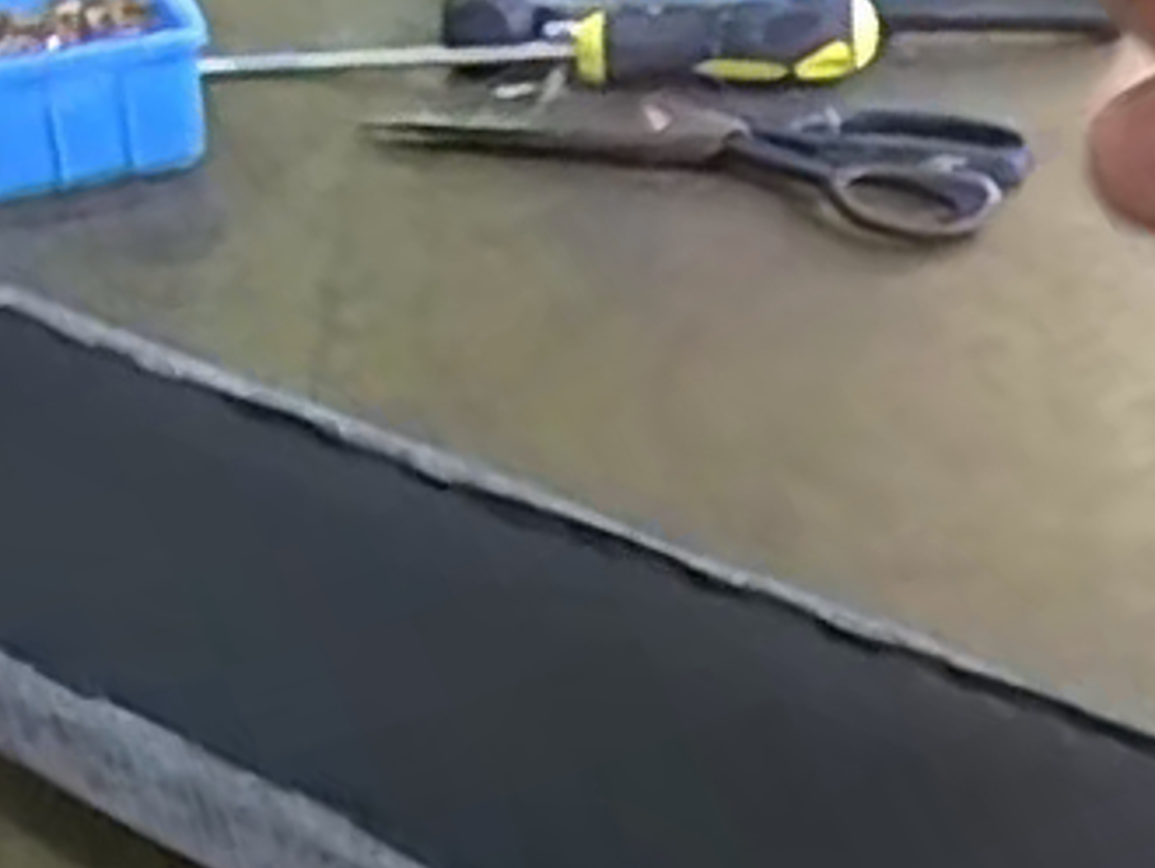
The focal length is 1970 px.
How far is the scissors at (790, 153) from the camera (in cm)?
68.0
